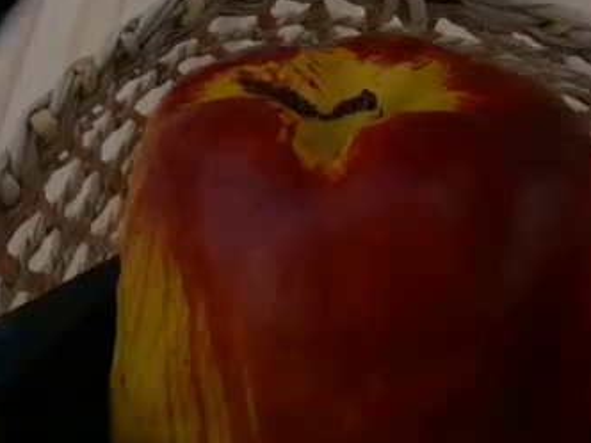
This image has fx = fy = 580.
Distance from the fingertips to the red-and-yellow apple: 5 centimetres.
